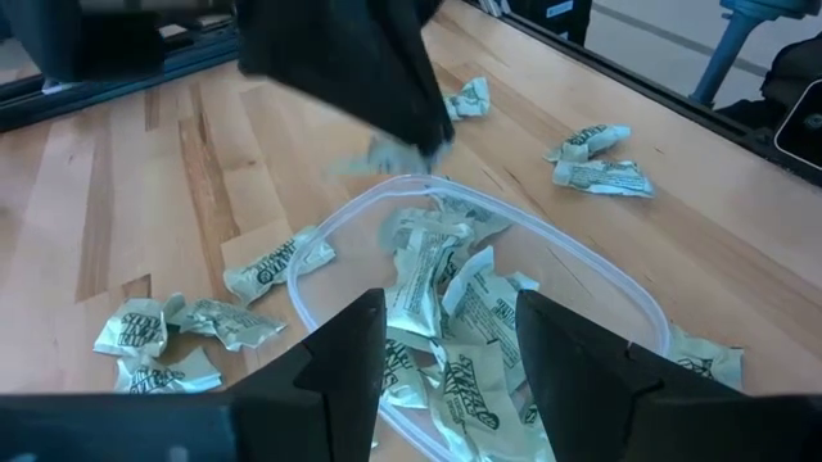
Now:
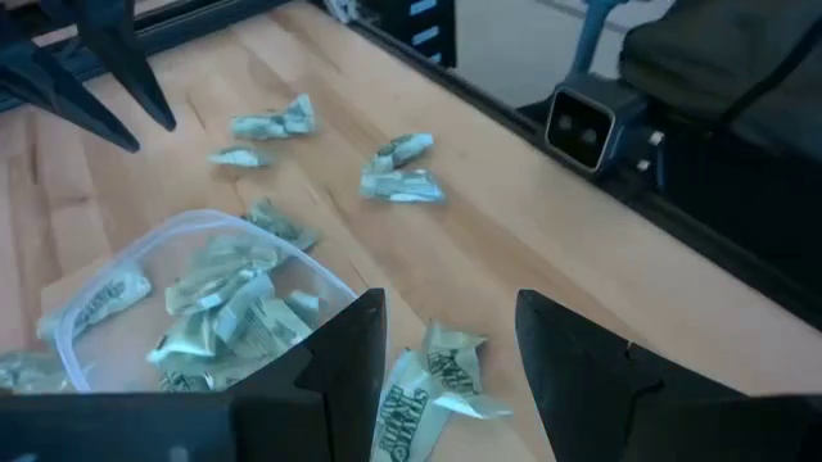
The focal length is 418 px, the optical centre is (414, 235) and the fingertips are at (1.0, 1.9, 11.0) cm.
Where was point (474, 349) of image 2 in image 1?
[739, 361]
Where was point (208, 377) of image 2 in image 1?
[439, 351]
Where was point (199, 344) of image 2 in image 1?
[423, 316]
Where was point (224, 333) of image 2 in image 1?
[449, 307]
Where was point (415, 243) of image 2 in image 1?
[624, 237]
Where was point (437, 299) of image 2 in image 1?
[665, 299]
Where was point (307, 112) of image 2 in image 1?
[482, 95]
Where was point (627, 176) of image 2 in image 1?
out of view
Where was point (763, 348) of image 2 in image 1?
out of view
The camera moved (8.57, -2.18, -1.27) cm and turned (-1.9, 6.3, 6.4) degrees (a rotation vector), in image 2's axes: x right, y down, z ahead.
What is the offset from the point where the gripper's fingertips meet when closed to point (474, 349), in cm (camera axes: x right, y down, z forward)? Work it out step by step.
Same point in image 1: (739, 361)
Lens distortion: small
Without the rotation = (739, 361) rotated by (1.9, -6.3, -6.4) degrees = (679, 306)
Shift in x = 679 - 474 = 205 px
Pixels from centre = 679 - 414 = 265 px
Depth = (focal length * move right - pixels from centre * move ahead) / shift = (418 * 8.57 - 265 * (-1.27)) / 205 = (3582.26 - (-336.55)) / 205 = 3918.81 / 205 = 19.1 cm
Right of the camera = (x - centre x) * depth / focal length = (474 - 414) * 19.1 / 418 = 2.7 cm
Down from the camera = (y - centre y) * depth / focal length = (349 - 235) * 19.1 / 418 = 5.2 cm
From the fingertips = (right, down, depth) - fingertips = (2.7, 5.2, 19.1) - (1.0, 1.9, 11.0) = (1.7, 3.3, 8.1) cm
Between the fingers? no
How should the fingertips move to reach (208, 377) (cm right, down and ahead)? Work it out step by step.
Same point in image 1: (439, 351)
Lens distortion: small
Without the rotation = (439, 351) rotated by (1.9, -6.3, -6.4) degrees = (405, 335)
Shift in x = 405 - 208 = 197 px
Pixels from centre = 405 - 414 = -9 px
Depth = (focal length * move right - pixels from centre * move ahead) / shift = (418 * 8.57 - (-9) * (-1.27)) / 197 = (3582.26 - 11.43) / 197 = 3570.83 / 197 = 18.1 cm
Right of the camera ~ -9.0 cm
Down from the camera ~ 6.3 cm
From the fingertips = (right, down, depth) - fingertips = (-9.0, 6.3, 18.1) - (1.0, 1.9, 11.0) = (-10.0, 4.4, 7.1) cm
Between the fingers? no
